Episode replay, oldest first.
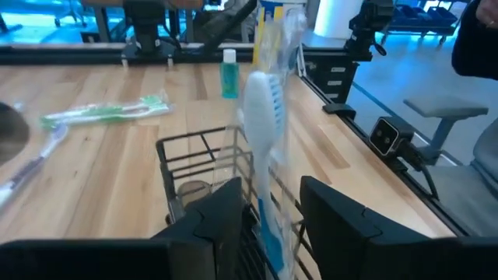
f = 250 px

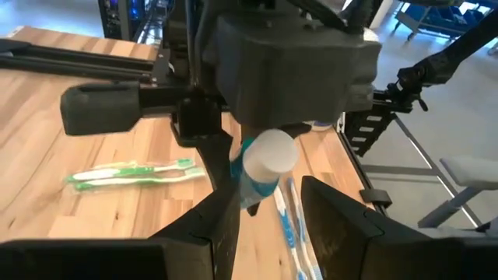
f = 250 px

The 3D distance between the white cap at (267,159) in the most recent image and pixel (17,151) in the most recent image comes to forty-five centimetres.
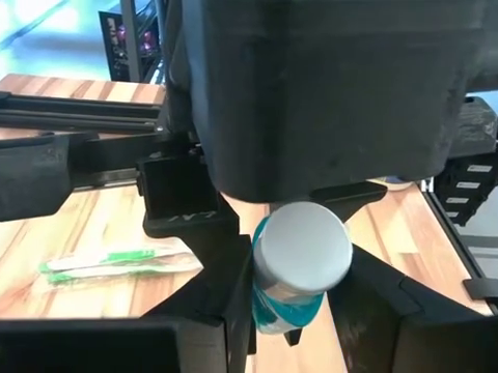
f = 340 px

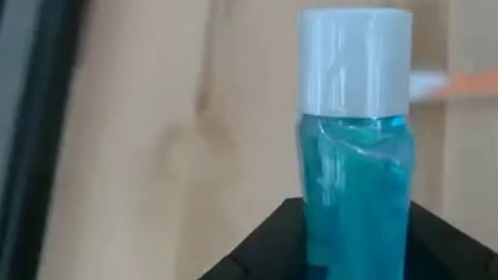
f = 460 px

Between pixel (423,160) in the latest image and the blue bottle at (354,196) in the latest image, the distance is thirteen centimetres.
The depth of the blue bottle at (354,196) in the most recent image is eight centimetres.
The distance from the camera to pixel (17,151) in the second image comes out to thirty-eight centimetres.
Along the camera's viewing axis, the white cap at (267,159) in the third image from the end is eleven centimetres out.
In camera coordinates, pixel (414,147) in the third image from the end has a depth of two hundred fifteen centimetres.
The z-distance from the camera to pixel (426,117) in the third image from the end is two hundred fifty-six centimetres.
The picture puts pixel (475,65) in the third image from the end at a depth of four hundred eight centimetres.
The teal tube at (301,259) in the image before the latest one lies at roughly eight centimetres from the camera.
